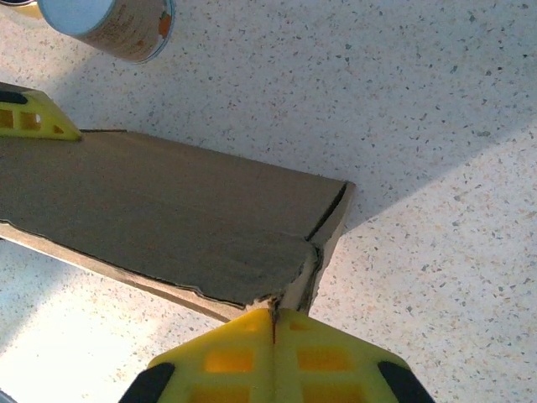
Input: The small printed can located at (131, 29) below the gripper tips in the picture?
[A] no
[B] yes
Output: [A]
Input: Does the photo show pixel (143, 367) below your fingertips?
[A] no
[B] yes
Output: [B]
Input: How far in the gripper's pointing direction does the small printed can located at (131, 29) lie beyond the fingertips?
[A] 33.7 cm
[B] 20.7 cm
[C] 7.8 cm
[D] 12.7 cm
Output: [B]
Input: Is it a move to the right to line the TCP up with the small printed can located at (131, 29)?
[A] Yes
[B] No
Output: [B]
